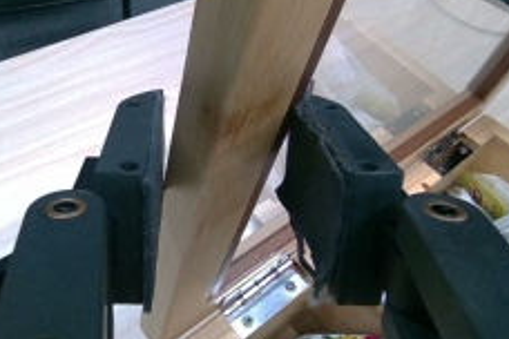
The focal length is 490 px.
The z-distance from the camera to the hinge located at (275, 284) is nineteen centimetres.
